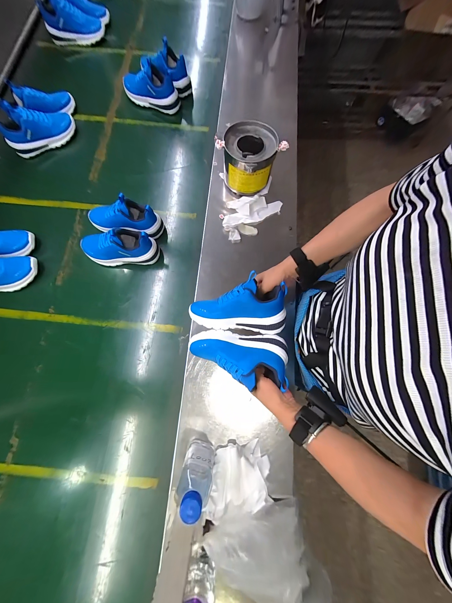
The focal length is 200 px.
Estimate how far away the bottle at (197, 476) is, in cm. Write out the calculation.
Edge pixels: (207, 440), (185, 524)
Physical size across the view ≈ 16.0 cm
Size in pixels = √((207 − 185)² + (524 − 440)²) = 87 px
Depth = focal length × physical size / size in pixels = 200 × 16.0 / 87 = 36.8 cm
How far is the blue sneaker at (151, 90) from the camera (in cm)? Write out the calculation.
Edge pixels: (127, 73), (175, 113)
Physical size across the view ≈ 20.8 cm
Size in pixels = √((175 − 127)² + (113 − 73)²) = 62 px
Depth = focal length × physical size / size in pixels = 200 × 20.8 / 62 = 67.1 cm
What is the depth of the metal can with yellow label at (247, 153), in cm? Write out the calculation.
Edge pixels: (250, 120), (250, 195)
Physical size across the view ≈ 21.3 cm
Size in pixels = 195 − 120 = 75 px
Depth = focal length × physical size / size in pixels = 200 × 21.3 / 75 = 56.8 cm
